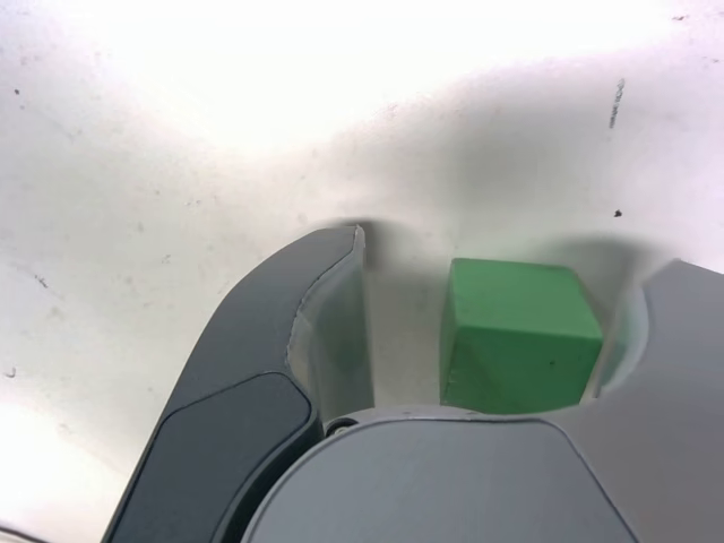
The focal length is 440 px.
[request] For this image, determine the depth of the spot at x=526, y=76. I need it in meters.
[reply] Approximately 0.123 m.
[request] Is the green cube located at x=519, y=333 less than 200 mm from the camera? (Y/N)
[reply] Y
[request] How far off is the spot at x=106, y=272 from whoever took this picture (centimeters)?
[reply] Approximately 18.3 cm.
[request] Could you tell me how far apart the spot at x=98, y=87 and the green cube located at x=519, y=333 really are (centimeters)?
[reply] Just about 15.1 cm.
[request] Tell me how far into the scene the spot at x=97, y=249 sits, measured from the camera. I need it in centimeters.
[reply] 17.8 cm, roughly.
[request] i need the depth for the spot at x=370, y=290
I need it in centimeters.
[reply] 16.8 cm.
